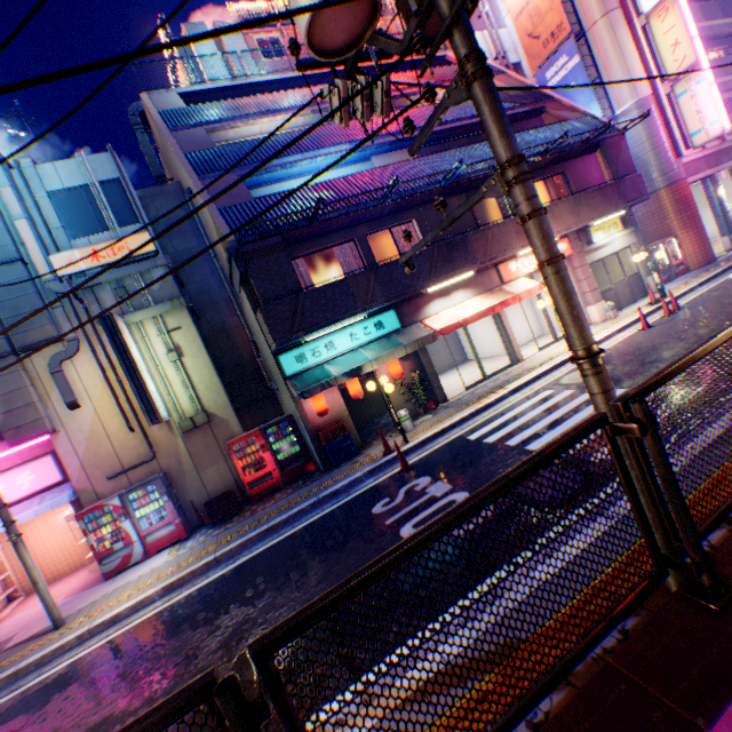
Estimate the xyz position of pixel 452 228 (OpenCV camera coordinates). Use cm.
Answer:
(340, -542, 1441)

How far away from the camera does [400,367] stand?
12977 mm

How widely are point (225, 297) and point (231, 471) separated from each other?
23.6 feet

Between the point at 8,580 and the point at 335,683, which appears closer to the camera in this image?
the point at 335,683

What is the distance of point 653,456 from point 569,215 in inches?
610

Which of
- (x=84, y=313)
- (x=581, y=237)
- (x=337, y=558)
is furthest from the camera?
(x=581, y=237)

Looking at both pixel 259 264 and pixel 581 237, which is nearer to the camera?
pixel 259 264

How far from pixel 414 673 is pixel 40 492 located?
12.9 metres

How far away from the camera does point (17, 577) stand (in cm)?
1240

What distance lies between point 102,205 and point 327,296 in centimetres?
815

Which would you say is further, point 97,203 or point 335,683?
point 97,203

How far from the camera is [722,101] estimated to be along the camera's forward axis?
22734 millimetres

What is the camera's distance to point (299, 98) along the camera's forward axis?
53.5ft

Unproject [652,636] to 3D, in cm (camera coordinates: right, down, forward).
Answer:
(170, 160, 217)

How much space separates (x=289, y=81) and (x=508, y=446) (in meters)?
19.8

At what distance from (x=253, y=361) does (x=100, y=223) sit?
6929 millimetres

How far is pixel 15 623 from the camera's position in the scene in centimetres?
1014

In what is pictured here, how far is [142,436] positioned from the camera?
463 inches

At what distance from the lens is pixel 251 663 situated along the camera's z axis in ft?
16.9

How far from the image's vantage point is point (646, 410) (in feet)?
7.09

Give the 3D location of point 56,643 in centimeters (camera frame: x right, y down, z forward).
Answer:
(-665, 596, 787)

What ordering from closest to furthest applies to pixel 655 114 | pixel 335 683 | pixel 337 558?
pixel 335 683
pixel 337 558
pixel 655 114

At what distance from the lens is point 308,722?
394 cm
